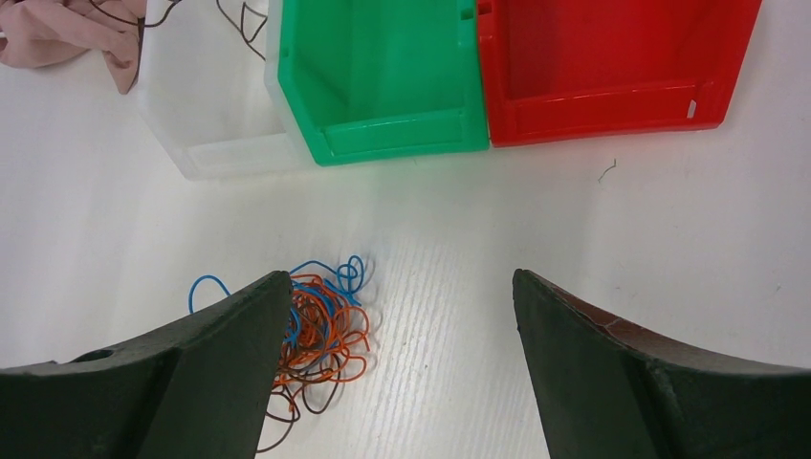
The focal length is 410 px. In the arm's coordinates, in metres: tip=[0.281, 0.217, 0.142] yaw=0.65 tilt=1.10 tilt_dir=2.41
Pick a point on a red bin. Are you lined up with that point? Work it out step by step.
Red bin: pixel (601, 66)
Where the gripper would land, going straight down: (469, 290)
Error right in the picture ≈ 0.090 m
Error up in the picture ≈ 0.141 m
Picture right, in the arm's axes = (cos(yaw), sin(yaw)) = (cos(0.65), sin(0.65)) = (0.796, 0.605)
Picture up, in the arm's axes = (-sin(yaw), cos(yaw)) = (-0.605, 0.796)
Move = error right × picture right + error up × picture up = 0.090 × (0.796, 0.605) + 0.141 × (-0.605, 0.796) = (-0.014, 0.167) m
New position = tip + move = (0.281, 0.217) + (-0.014, 0.167) = (0.267, 0.384) m
Distance to move = √((-0.014)² + 0.167²) = 0.168 m
Lined up (within 0.02 m)? 0.168 ≥ 0.02, so no
